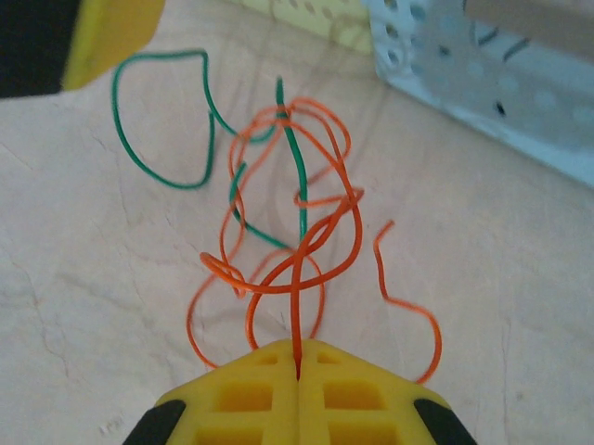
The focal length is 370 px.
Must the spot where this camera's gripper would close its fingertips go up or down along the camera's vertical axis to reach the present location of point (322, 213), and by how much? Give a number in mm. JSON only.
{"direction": "up", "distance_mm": 40}

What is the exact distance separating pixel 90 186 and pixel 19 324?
0.089 metres

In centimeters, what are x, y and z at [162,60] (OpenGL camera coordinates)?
(-9.8, 12.4, -27.5)

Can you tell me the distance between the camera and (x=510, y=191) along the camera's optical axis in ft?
0.539

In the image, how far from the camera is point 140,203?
21.8cm

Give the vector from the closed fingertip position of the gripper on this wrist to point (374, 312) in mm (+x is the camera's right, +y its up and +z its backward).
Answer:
(34, -3, -64)

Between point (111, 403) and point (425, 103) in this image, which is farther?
point (425, 103)

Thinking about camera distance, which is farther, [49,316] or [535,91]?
[49,316]

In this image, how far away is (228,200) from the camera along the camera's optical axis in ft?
0.663

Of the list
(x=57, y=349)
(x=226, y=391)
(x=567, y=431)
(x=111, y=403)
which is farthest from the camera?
(x=57, y=349)

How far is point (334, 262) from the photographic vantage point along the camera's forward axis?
0.171 m

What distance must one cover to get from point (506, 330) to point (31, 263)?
25.5 centimetres

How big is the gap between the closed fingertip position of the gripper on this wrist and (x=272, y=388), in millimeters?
24

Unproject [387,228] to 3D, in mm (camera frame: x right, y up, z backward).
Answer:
(45, -2, -172)

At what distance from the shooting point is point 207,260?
18.3 centimetres

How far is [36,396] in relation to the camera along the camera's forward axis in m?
0.180

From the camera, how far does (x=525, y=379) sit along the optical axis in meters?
0.133

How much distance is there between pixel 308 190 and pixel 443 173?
67 millimetres

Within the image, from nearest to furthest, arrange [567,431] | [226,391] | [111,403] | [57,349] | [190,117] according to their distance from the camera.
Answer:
1. [226,391]
2. [567,431]
3. [111,403]
4. [57,349]
5. [190,117]

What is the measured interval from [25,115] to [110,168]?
0.119 m

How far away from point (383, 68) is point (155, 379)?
19.4cm

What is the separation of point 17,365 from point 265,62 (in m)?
0.229

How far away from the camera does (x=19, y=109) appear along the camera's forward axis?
0.295m

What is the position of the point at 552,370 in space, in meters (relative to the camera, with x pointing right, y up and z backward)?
(0.095, -0.054, -0.132)

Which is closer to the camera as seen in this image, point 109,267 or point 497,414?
point 497,414

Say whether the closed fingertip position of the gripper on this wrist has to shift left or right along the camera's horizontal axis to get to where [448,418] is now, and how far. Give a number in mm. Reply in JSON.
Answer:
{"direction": "right", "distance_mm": 24}

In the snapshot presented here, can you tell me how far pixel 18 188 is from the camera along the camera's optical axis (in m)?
0.253
